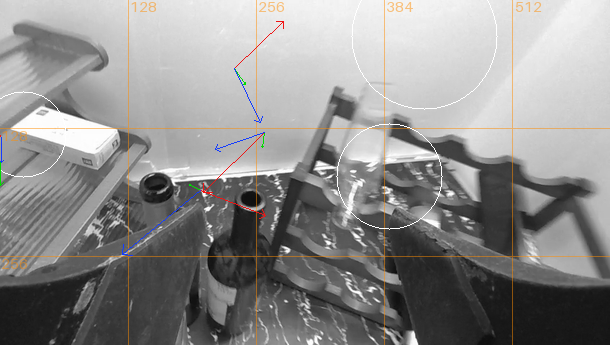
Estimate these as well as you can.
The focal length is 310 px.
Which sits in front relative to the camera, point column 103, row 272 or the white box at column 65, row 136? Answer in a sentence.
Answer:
Of point column 103, row 272 and the white box at column 65, row 136, the shallower in depth is point column 103, row 272.
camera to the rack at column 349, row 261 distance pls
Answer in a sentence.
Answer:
The camera sees the rack at column 349, row 261 at a depth of 434 millimetres.
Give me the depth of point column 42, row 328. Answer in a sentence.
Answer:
Point column 42, row 328 lies at roughly 58 millimetres from the camera.
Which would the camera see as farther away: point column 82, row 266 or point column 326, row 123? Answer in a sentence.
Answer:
For point column 82, row 266 versus point column 326, row 123, the deeper object is point column 326, row 123.
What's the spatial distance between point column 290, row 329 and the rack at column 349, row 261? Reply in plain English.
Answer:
Straight-line distance, point column 290, row 329 to the rack at column 349, row 261: 161 millimetres.
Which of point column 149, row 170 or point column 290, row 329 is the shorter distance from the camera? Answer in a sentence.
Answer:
Weighing point column 149, row 170 against point column 290, row 329 for camera distance, the nearer is point column 290, row 329.
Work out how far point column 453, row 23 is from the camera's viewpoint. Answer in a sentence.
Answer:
Point column 453, row 23 has a depth from the camera of 604 millimetres.
